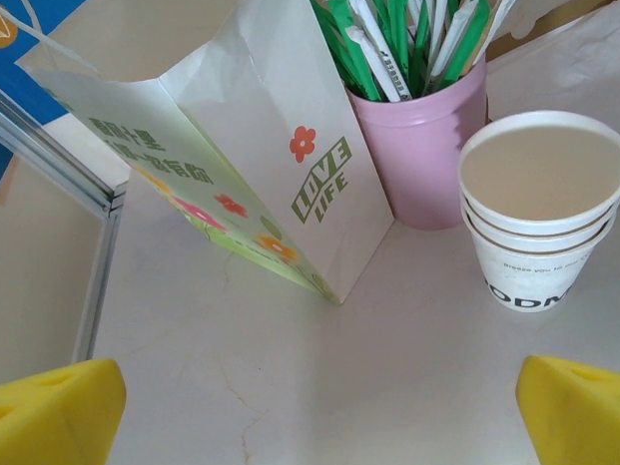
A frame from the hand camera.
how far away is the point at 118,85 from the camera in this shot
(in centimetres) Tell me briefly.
Its depth is about 20.1 centimeters.
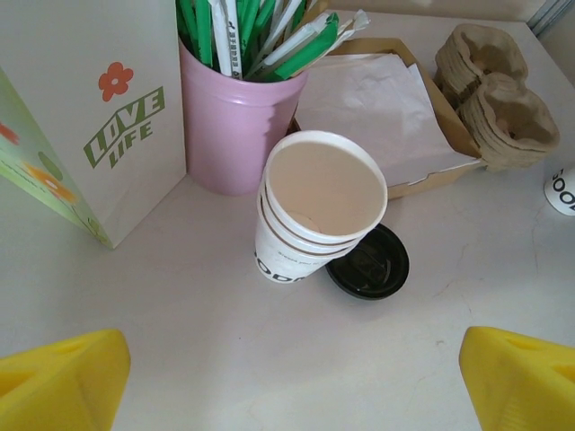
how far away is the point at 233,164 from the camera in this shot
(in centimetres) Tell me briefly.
Its depth is about 33.6 centimeters.
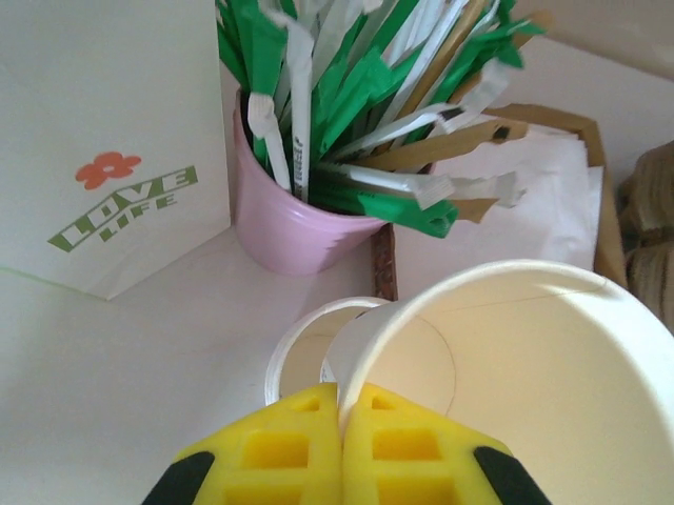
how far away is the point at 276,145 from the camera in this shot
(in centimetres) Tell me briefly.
Its depth is about 15.8 centimeters.
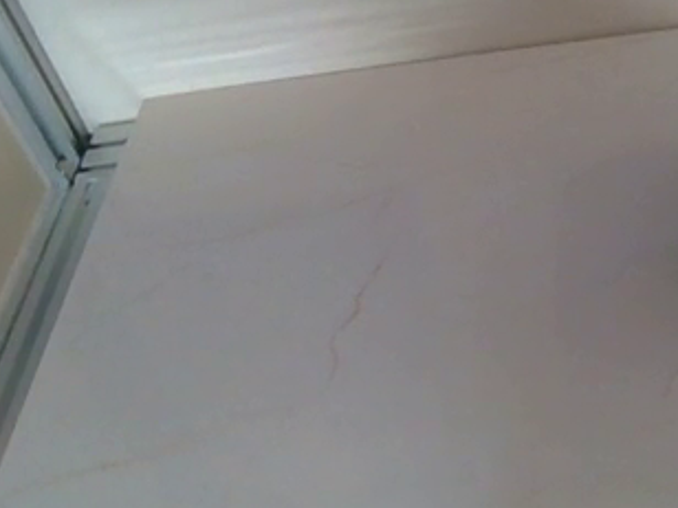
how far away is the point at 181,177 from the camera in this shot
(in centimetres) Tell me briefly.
Its depth is about 64.7 centimeters.
